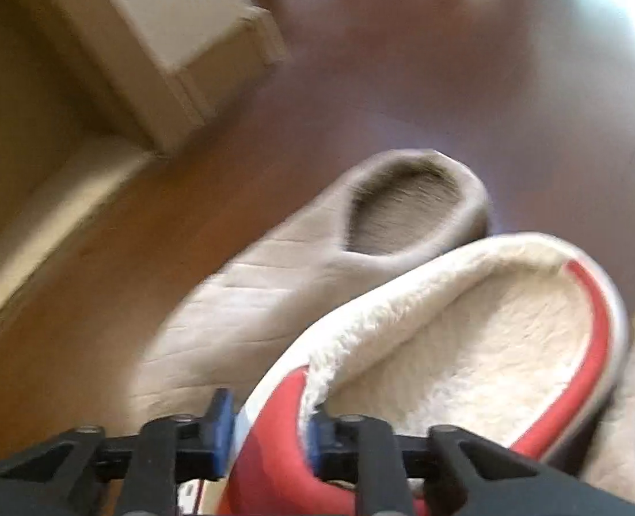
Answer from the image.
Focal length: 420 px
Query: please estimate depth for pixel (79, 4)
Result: Roughly 0.317 m from the viewpoint.
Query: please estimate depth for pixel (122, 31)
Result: Roughly 0.363 m from the viewpoint.
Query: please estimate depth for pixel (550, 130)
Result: Roughly 0.264 m from the viewpoint.
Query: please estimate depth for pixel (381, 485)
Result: Roughly 0.067 m from the viewpoint.
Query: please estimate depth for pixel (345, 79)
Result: Roughly 0.380 m from the viewpoint.
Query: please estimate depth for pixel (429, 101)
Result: Roughly 0.320 m from the viewpoint.
